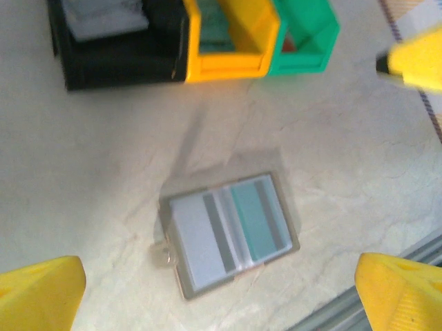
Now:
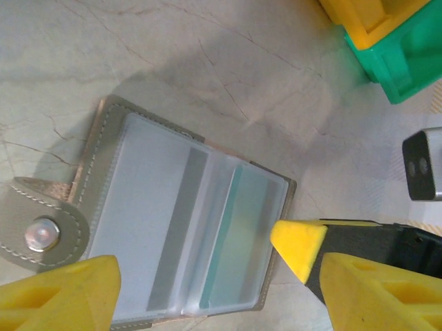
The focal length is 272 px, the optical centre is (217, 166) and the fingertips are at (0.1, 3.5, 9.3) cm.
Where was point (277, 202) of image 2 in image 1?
[268, 188]
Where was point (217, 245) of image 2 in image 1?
[243, 229]
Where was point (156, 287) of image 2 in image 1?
[224, 260]
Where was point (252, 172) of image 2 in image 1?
[240, 185]
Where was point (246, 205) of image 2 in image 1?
[248, 202]
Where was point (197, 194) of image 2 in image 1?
[218, 213]
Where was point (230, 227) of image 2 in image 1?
[245, 218]
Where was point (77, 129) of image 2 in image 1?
[157, 218]
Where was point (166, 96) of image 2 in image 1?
[178, 184]
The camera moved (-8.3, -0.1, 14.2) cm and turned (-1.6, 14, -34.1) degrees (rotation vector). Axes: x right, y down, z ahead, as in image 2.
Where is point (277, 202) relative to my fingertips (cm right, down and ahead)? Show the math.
Same point in image 1: (268, 188)
Lens distortion: small
Without the rotation = (268, 188) rotated by (1.6, -14, 34.1) degrees = (186, 186)
Parallax in x = 186 - 277 = -91 px
Pixels from centre = 186 - 217 = -31 px
Depth = (focal length * move right - pixels from centre * move ahead) / parallax = (272 * (-8.3) - (-31) * 14.2) / (-91) = (-2257.6 - (-440.2)) / (-91) = -1817.4 / (-91) = 20.0 cm
Right of the camera = (x - centre x) * depth / focal length = (277 - 217) * 20.0 / 272 = 4.4 cm
Down from the camera = (y - centre y) * depth / focal length = (202 - 166) * 20.0 / 272 = 2.6 cm
Offset = (right, down, depth) - fingertips = (4.4, 2.6, 20.0) - (0.1, 3.5, 9.3) = (4.3, -0.9, 10.7) cm
Is that point where the fingertips would close? no
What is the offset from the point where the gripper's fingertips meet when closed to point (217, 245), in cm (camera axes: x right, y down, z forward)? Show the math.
Same point in image 1: (243, 229)
Lens distortion: small
Without the rotation = (243, 229) rotated by (1.6, -14, 34.1) degrees = (142, 207)
Parallax in x = 142 - 217 = -75 px
Pixels from centre = 142 - 217 = -75 px
Depth = (focal length * move right - pixels from centre * move ahead) / parallax = (272 * (-8.3) - (-75) * 14.2) / (-75) = (-2257.6 - (-1065)) / (-75) = -1192.6 / (-75) = 15.9 cm
Right of the camera = (x - centre x) * depth / focal length = (217 - 217) * 15.9 / 272 = 0.0 cm
Down from the camera = (y - centre y) * depth / focal length = (245 - 166) * 15.9 / 272 = 4.6 cm
Offset = (right, down, depth) - fingertips = (0.0, 4.6, 15.9) - (0.1, 3.5, 9.3) = (-0.1, 1.1, 6.6) cm
Is that point where the fingertips would close? no
